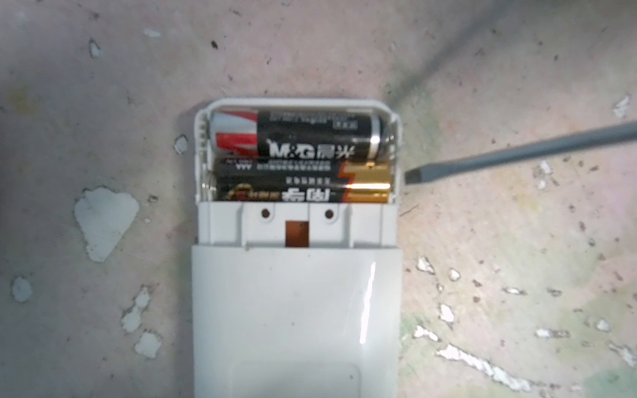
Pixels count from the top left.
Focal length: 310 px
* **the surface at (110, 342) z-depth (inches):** 3.4
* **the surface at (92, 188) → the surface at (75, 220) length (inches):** 0.4
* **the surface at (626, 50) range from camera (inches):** 4.5
